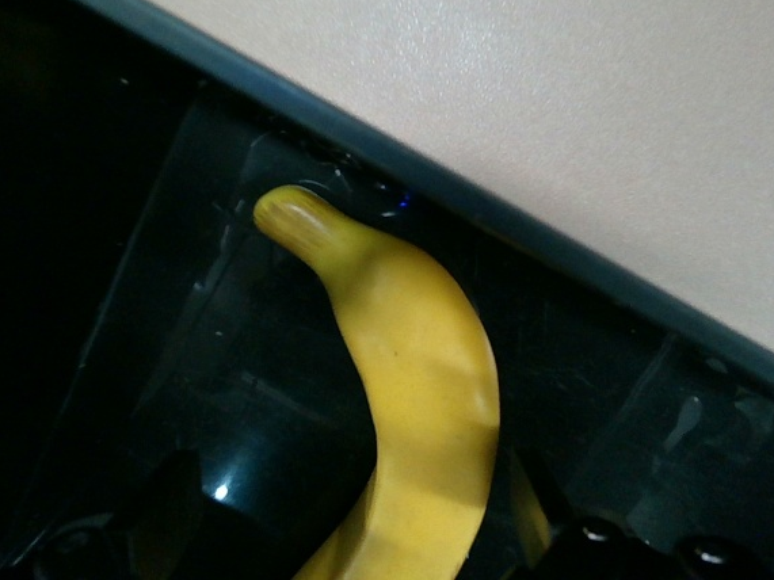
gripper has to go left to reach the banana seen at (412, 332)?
No
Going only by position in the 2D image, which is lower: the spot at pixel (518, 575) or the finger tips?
The spot at pixel (518, 575)
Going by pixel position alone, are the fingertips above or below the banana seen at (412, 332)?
Below
